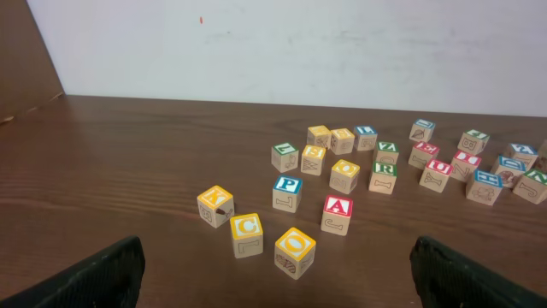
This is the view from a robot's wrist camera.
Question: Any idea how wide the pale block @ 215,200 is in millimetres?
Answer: ~44 mm

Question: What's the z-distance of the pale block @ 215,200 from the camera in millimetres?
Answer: ~311 mm

